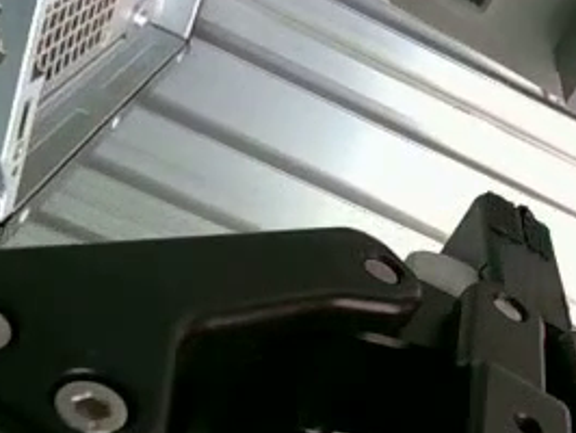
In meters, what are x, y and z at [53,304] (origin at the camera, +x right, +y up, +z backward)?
(-0.022, -0.009, -0.085)

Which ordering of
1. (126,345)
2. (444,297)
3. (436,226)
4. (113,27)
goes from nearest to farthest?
(126,345), (444,297), (113,27), (436,226)

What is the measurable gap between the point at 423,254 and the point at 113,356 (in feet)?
0.235

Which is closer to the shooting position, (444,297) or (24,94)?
(444,297)

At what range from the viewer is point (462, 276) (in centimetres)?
14.0

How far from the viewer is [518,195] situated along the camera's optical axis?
14.78 inches

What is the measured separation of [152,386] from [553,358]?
0.217ft

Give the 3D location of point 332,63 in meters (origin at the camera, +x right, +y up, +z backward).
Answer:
(0.019, 0.063, -0.366)

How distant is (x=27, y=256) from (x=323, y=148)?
299 mm

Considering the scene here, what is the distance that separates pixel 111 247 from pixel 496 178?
30.0 centimetres

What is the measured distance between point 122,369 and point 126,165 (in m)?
0.334

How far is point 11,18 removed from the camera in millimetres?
194

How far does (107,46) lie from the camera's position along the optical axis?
1.026 ft

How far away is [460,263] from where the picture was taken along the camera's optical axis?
0.473 feet

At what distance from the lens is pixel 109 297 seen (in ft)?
0.293

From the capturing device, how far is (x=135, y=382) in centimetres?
8.0

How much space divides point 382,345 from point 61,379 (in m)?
0.045

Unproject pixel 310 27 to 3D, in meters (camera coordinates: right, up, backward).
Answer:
(0.010, 0.076, -0.361)

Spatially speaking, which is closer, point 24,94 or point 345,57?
point 24,94

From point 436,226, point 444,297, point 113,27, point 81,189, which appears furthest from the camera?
point 81,189

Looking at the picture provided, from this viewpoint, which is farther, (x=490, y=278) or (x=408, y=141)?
(x=408, y=141)

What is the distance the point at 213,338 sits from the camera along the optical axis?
0.093 m

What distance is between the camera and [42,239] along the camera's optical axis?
0.438 meters
